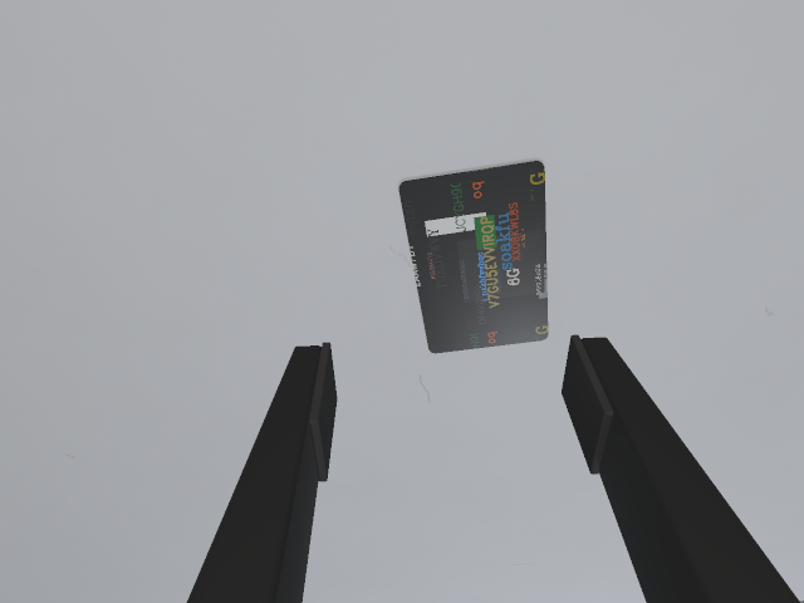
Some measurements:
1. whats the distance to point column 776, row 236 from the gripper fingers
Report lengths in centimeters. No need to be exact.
17
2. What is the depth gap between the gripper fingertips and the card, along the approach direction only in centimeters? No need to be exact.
10
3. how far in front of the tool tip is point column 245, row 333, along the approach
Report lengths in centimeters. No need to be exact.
10
